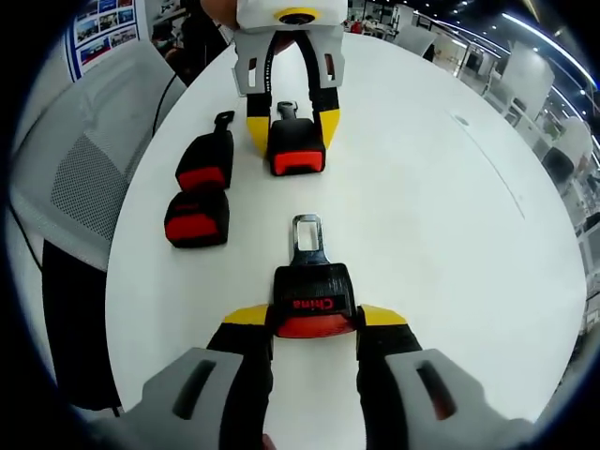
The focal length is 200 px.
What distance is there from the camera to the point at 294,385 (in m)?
0.101

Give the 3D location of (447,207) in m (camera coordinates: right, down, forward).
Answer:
(0.165, -0.019, 0.187)

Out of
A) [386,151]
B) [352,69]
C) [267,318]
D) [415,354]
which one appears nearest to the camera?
[415,354]

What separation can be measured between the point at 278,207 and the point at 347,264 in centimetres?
7.6

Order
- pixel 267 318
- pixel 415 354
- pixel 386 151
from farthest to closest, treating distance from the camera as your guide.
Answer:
pixel 386 151 → pixel 267 318 → pixel 415 354

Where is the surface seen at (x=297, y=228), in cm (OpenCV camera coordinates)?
(-0.6, 0.3, 15.6)

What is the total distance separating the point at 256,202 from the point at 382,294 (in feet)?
0.434

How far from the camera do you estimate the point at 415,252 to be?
0.157 meters

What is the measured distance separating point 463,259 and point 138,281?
0.316m

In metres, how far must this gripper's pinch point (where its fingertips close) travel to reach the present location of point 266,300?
0.033

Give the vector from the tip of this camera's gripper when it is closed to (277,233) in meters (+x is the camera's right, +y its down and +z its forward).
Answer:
(-0.027, -0.054, 0.035)

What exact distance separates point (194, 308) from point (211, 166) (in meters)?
0.117

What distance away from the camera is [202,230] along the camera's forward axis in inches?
5.31

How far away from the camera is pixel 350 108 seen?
0.879 ft

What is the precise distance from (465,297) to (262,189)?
225mm

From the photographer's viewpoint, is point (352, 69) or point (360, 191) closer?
point (360, 191)

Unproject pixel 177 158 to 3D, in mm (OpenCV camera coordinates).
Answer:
(-161, -82, 205)

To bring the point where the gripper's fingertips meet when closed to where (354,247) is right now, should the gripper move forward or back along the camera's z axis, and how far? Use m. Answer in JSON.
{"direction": "forward", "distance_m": 0.031}

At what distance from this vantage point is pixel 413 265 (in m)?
0.150

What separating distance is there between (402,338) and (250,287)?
10.7 cm

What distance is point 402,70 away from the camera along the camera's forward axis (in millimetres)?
391

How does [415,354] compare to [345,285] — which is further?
[345,285]

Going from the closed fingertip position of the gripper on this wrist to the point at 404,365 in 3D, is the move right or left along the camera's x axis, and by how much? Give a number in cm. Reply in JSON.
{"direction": "right", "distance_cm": 3.1}

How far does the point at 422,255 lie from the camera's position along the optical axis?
6.13 inches

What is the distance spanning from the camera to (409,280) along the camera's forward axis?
0.144 m

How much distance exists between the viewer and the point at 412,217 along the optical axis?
0.175 metres

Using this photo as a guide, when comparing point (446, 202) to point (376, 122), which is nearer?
point (446, 202)
